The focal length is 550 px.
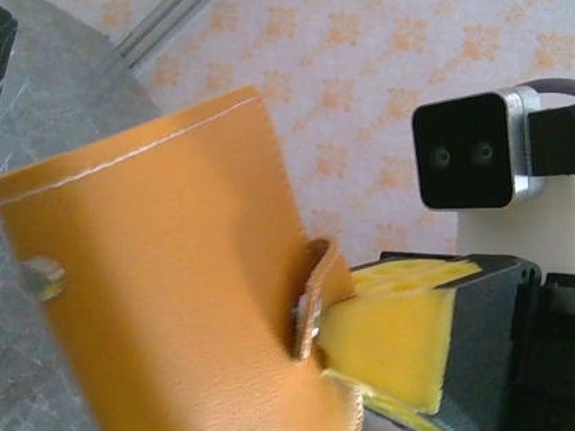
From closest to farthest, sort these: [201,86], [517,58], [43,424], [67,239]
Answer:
[67,239] < [43,424] < [517,58] < [201,86]

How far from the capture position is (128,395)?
93mm

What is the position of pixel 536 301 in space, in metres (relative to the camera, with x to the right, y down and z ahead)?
(0.083, 0.029, 0.179)

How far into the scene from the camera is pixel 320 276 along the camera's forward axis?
0.136m

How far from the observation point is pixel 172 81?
88.1 cm

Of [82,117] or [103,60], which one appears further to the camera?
[103,60]

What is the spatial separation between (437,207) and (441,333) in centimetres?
8.2

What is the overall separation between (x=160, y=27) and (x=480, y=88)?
1.592 ft

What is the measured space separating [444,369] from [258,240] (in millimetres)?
63

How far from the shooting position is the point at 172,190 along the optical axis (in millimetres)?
102

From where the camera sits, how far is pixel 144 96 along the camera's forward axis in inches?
32.04

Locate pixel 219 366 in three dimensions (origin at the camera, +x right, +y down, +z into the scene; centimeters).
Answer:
(-1.4, 3.0, 10.7)

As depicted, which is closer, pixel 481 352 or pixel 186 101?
pixel 481 352

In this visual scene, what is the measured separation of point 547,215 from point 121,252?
16.2cm

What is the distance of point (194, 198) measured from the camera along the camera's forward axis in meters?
0.107

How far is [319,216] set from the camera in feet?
2.580

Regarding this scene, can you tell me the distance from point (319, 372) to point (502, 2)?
72.5 centimetres

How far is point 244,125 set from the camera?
12.3 cm

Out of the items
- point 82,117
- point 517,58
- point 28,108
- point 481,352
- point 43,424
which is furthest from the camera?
point 517,58

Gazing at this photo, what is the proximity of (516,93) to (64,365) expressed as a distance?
0.936 ft

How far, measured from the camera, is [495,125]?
192 mm

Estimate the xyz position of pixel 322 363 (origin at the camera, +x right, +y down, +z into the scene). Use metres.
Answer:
(0.009, 0.038, 0.139)

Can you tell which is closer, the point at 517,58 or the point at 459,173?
the point at 459,173
